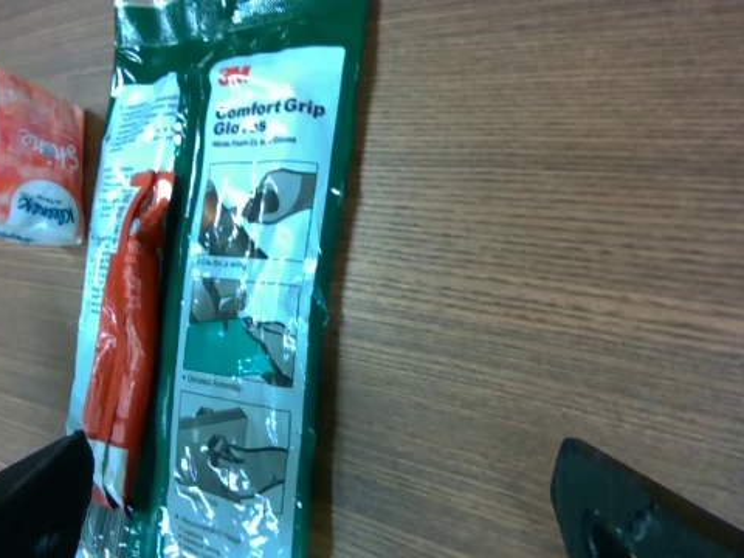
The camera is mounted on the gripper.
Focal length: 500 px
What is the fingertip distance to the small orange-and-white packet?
Estimated at 221 millimetres.
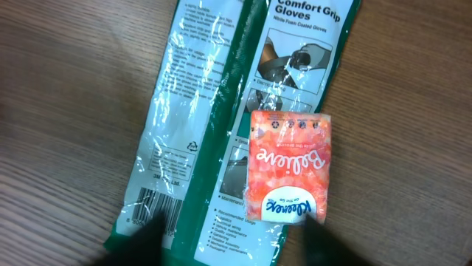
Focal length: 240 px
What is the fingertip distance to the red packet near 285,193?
Estimated at 71 millimetres.
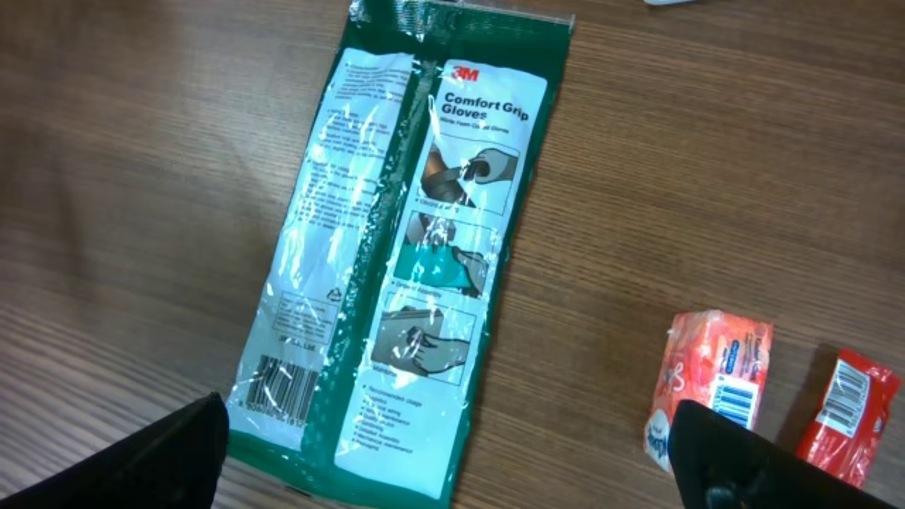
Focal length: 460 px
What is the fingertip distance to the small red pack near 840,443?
Estimated at 223 millimetres.
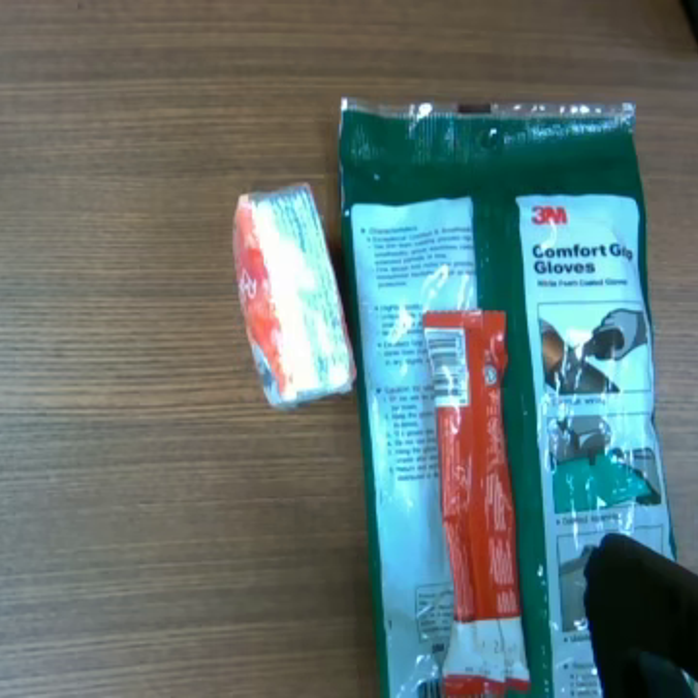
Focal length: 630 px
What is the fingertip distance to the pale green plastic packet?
Estimated at 213 millimetres.
